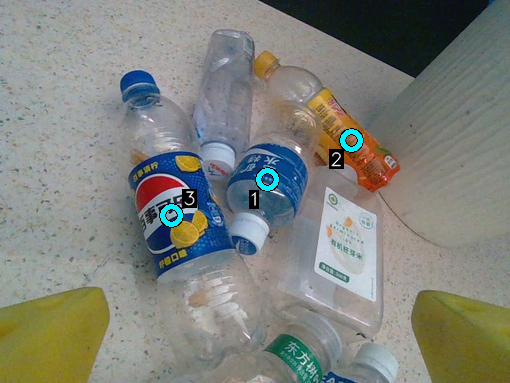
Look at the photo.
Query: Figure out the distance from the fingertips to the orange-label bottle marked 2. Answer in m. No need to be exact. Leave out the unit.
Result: 0.28
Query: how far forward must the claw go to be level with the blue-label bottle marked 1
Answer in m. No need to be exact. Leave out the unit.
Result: 0.15
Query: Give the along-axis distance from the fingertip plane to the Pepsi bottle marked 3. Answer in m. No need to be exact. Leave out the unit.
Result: 0.10
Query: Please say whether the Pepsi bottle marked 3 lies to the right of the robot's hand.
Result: no
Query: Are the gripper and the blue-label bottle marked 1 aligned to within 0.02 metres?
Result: no
